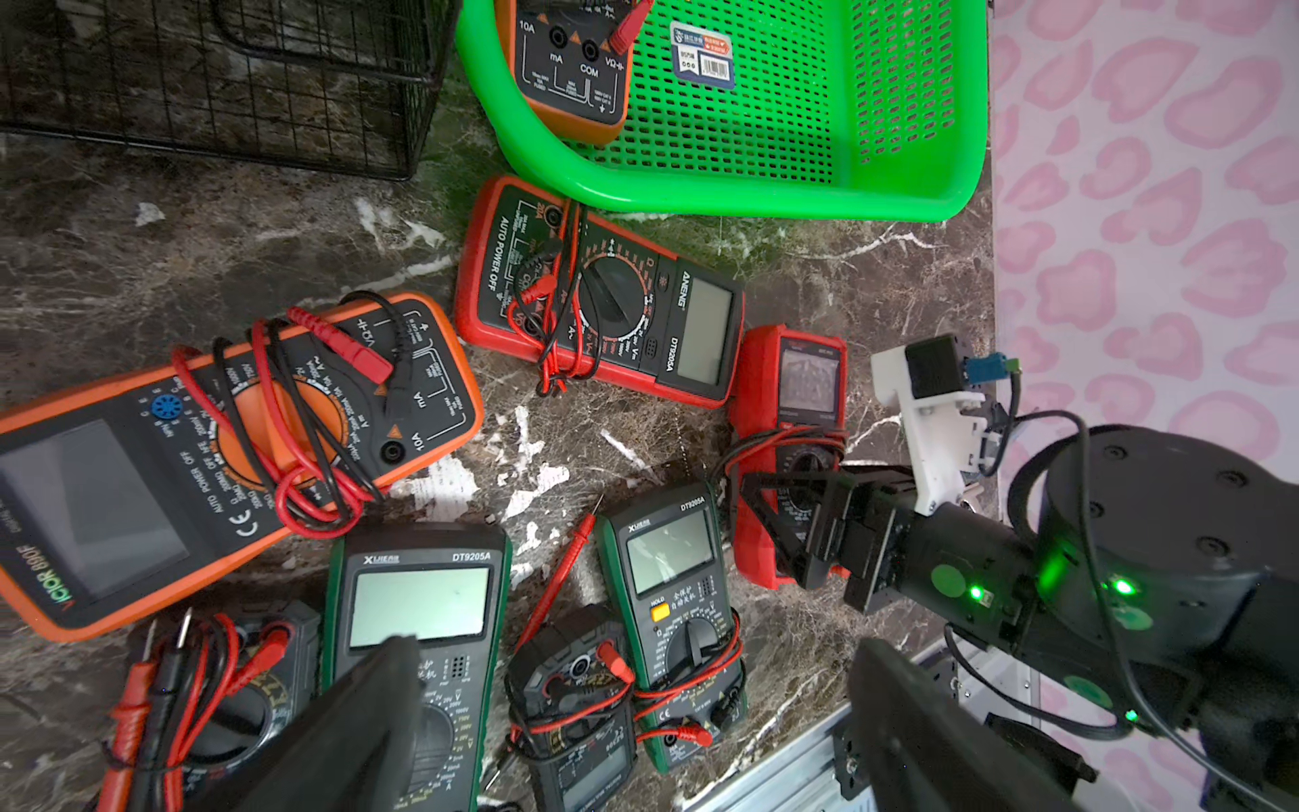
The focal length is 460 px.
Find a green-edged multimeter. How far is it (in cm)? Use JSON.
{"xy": [660, 539], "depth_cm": 29.8}
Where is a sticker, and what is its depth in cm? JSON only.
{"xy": [701, 49], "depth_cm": 32.3}
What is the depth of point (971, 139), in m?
0.333
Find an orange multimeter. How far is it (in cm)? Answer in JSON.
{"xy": [137, 503], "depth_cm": 17.0}
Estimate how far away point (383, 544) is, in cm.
22.3
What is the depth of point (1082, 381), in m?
0.566
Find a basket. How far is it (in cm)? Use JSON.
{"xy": [846, 130], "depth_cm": 39.2}
